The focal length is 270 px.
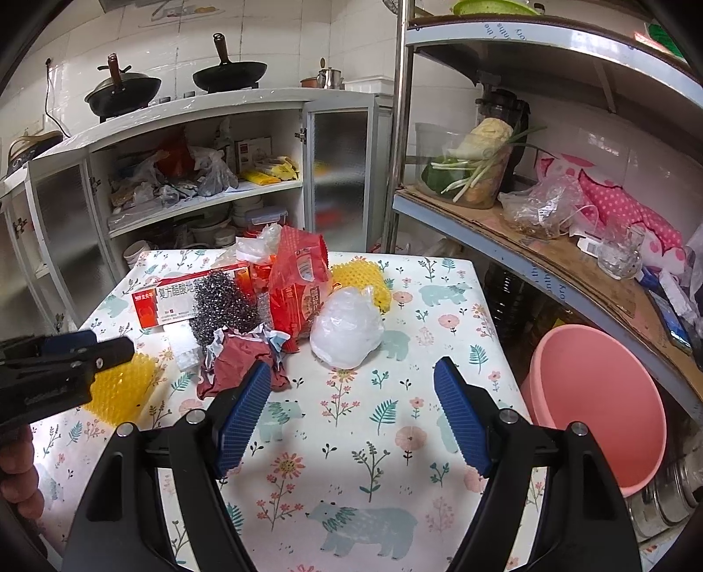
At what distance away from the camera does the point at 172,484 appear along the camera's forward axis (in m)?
0.119

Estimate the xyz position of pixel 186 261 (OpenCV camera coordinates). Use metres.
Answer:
(-0.245, -0.043, 0.345)

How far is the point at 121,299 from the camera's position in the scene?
0.272 m

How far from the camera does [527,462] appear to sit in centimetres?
5.0

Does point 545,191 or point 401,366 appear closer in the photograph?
point 401,366

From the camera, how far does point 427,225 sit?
0.531 meters

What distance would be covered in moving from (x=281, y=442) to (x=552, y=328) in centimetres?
66.5

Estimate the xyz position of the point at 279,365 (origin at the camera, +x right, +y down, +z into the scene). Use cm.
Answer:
(-5.8, 6.0, 20.4)

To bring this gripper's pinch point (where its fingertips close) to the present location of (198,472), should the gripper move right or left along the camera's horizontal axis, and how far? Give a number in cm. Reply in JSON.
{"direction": "left", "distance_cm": 4.0}

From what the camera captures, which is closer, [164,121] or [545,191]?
[545,191]

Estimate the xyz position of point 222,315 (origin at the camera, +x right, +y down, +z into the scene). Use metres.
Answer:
(-0.108, 0.021, 0.206)

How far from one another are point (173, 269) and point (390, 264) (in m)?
0.313

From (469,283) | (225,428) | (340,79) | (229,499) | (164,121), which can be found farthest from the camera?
(340,79)

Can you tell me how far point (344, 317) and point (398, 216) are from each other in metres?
0.468

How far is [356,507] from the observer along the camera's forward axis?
0.128 m

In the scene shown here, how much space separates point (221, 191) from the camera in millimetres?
879

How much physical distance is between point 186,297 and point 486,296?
0.720 meters

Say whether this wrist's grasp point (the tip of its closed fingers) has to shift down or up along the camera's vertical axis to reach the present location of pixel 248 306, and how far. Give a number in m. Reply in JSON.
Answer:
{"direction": "up", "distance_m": 0.022}

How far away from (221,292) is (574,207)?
0.529m

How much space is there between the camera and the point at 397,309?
0.947 ft

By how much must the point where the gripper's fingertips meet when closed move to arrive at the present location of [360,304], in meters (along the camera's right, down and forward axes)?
(0.005, -0.025, 0.085)

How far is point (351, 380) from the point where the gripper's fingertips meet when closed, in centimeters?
9.3

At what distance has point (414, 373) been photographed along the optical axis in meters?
0.222

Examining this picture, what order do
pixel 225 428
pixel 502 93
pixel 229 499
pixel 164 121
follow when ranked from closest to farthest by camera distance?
1. pixel 225 428
2. pixel 229 499
3. pixel 502 93
4. pixel 164 121

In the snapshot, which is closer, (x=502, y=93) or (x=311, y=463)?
(x=311, y=463)

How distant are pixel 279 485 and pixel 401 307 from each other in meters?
0.213

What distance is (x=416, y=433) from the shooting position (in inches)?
6.86
